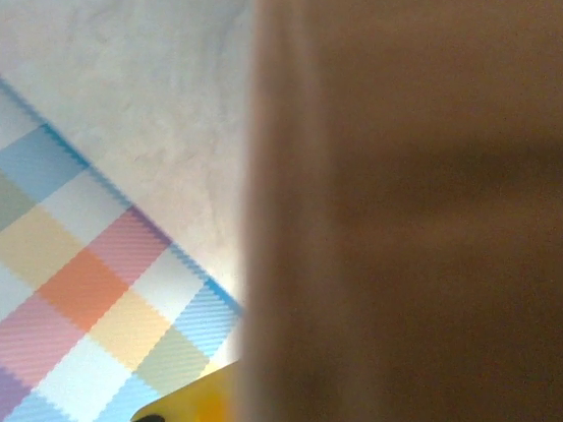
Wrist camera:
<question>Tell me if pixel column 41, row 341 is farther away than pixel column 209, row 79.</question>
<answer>yes</answer>
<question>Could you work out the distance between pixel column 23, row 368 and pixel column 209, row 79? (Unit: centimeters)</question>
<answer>43.7cm</answer>
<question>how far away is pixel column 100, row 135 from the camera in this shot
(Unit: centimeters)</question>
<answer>50.1cm</answer>
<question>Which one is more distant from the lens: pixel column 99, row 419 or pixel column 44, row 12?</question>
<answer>pixel column 99, row 419</answer>
